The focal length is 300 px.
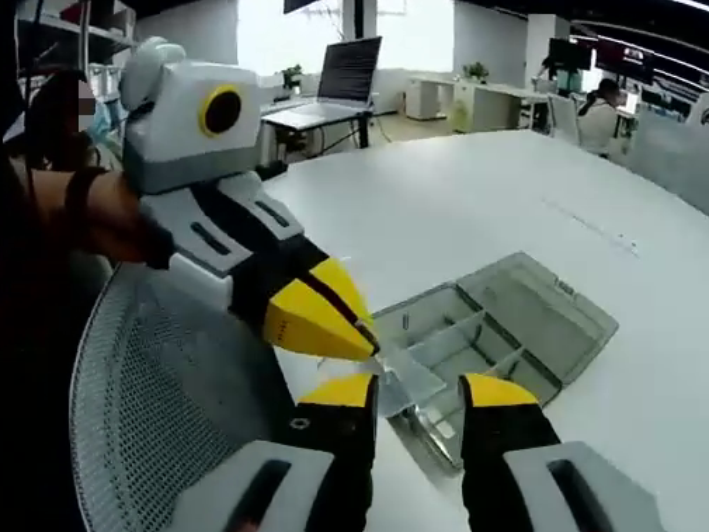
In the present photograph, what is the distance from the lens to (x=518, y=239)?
42.4 cm

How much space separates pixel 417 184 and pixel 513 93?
11.256ft

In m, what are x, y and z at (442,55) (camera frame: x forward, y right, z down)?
(3.952, 1.358, -3.596)

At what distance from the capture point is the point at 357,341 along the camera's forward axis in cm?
12.3

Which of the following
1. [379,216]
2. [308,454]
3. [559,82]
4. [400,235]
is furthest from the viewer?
[559,82]

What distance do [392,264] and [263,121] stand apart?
32.71 inches

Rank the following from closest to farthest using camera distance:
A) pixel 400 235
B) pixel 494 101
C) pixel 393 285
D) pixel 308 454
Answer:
pixel 308 454 < pixel 393 285 < pixel 400 235 < pixel 494 101

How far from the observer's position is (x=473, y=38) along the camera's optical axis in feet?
12.66

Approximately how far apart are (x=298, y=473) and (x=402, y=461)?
195mm

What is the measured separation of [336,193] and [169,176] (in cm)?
50.1

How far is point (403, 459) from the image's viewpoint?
20.6 centimetres

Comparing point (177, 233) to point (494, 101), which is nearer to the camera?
point (177, 233)

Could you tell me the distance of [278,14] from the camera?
9.517 feet

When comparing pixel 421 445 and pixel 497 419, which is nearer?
pixel 497 419

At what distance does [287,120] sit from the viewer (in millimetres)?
825

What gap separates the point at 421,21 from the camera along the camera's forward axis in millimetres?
3548

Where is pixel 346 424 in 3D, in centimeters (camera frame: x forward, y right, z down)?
(7.6, -0.4, 4.5)

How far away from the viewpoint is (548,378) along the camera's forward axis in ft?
0.67

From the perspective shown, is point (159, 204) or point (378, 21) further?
point (378, 21)

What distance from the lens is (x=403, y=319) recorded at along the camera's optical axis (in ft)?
0.97

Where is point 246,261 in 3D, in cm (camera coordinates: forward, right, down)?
(12.2, -4.7, -0.1)

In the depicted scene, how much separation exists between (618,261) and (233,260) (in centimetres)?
53.4

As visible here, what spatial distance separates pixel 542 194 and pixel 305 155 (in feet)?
9.06
